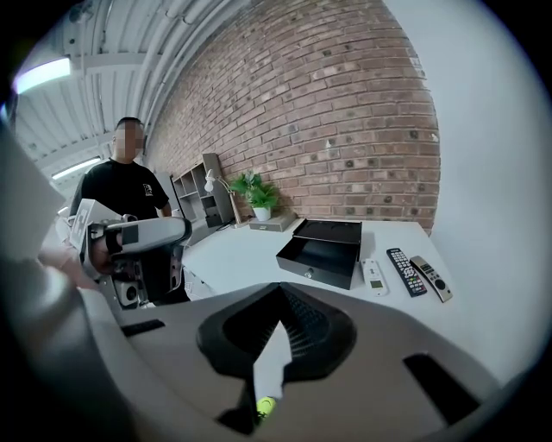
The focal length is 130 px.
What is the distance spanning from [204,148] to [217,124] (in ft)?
0.96

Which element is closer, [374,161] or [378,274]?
[378,274]

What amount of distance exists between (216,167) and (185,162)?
758mm

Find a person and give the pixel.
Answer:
[129,190]

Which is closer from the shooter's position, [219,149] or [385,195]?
[385,195]

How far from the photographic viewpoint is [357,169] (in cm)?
54.8

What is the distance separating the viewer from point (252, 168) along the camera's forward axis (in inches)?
33.84

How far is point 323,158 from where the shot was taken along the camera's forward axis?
61.0 cm

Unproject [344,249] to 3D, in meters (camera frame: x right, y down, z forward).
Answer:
(0.218, 0.100, 0.408)

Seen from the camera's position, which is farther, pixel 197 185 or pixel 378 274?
pixel 197 185

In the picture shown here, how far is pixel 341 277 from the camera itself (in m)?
0.31

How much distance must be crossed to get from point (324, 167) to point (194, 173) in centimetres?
110.8

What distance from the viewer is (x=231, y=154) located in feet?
2.96

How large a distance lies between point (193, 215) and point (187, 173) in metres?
0.66

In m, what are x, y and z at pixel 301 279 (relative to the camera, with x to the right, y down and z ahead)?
(0.067, 0.183, 0.381)

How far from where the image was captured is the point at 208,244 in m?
0.74

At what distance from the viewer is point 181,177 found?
118.4 cm

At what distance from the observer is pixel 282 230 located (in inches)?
27.61
